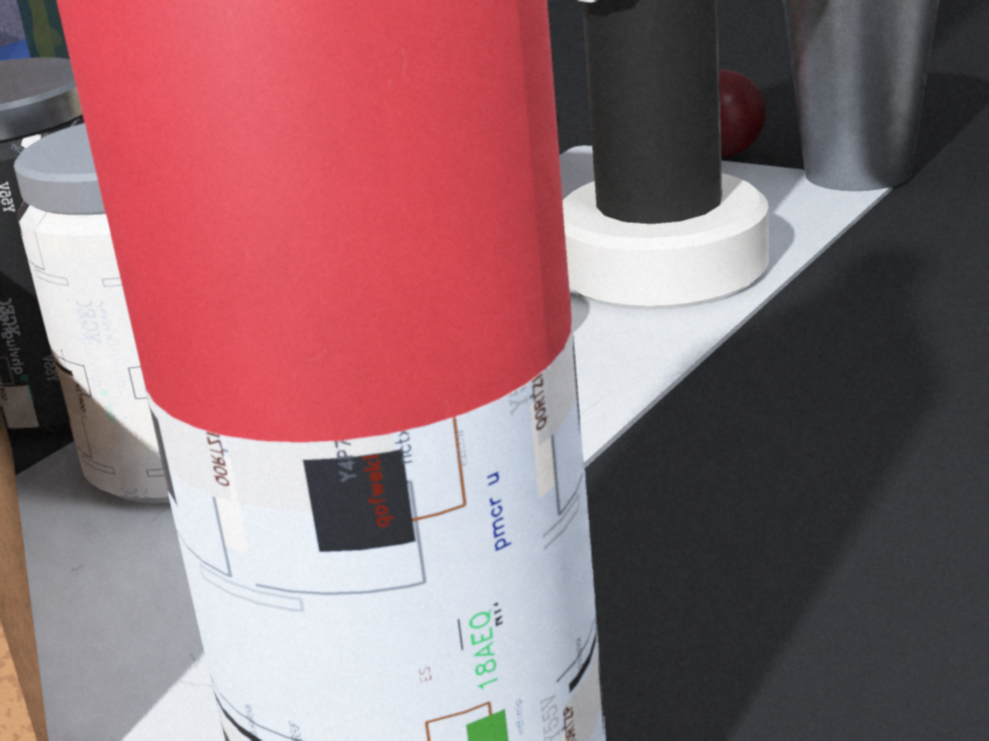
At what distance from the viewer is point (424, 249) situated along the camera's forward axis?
0.813 ft

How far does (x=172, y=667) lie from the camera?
45.6 centimetres

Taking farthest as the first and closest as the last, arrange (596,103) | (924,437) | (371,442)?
(596,103) → (924,437) → (371,442)

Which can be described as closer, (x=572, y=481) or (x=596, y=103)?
(x=572, y=481)

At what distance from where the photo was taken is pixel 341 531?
26.8 cm

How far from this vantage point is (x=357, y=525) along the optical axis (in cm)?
26.7

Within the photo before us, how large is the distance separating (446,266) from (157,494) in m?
0.318

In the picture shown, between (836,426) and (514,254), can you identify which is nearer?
(514,254)

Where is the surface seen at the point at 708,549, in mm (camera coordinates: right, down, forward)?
(72, 61, 491)

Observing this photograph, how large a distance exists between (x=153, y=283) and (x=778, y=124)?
694 mm

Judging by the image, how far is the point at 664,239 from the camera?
64.7 cm

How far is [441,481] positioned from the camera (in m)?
0.267

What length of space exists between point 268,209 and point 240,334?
25mm

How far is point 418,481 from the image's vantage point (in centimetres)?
26.5

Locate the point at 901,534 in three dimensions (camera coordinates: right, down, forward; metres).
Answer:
(0.137, 0.055, 0.488)

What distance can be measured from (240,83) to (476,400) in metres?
0.072

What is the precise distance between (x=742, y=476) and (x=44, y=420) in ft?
0.939

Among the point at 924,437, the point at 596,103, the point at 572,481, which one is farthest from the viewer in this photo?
the point at 596,103

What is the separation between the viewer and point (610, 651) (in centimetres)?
44.7

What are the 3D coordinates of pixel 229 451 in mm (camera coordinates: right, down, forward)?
(-49, 15, 266)

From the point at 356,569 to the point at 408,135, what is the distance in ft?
0.274

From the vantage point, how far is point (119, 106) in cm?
24.3

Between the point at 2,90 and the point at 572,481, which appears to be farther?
the point at 2,90
